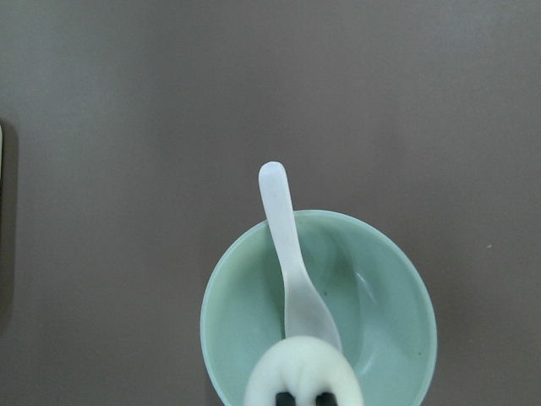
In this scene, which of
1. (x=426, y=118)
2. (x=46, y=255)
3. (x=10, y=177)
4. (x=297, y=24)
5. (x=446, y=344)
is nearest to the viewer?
(x=446, y=344)

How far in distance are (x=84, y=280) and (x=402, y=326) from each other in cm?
25.6

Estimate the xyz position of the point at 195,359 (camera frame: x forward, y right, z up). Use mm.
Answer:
(292, -57, -118)

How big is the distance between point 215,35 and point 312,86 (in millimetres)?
104

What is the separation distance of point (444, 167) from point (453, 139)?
22 mm

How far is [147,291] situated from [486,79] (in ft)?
0.978

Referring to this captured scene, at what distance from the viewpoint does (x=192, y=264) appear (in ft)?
1.006

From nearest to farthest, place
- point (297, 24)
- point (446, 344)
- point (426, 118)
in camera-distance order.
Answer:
point (446, 344), point (426, 118), point (297, 24)

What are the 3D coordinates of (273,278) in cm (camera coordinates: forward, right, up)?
(26.9, 0.1, -5.3)

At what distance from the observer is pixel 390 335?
0.802ft

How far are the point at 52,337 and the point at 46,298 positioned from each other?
1.35 inches

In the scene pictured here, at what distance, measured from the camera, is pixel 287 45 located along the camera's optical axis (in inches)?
12.62

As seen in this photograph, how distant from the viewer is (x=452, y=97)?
10.95 inches

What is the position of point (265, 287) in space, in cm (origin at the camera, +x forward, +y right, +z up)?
(26.8, -0.4, -5.9)

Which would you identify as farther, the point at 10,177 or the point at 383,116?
the point at 10,177

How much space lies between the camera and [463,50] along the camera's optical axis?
0.927 feet

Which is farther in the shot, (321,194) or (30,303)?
(30,303)

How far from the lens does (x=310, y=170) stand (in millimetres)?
295

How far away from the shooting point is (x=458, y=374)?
24.5 cm

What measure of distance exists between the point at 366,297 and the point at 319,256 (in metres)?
0.041

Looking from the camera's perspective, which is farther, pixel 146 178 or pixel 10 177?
pixel 10 177

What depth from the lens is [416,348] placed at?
22.6 centimetres

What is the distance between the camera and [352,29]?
1.011 ft
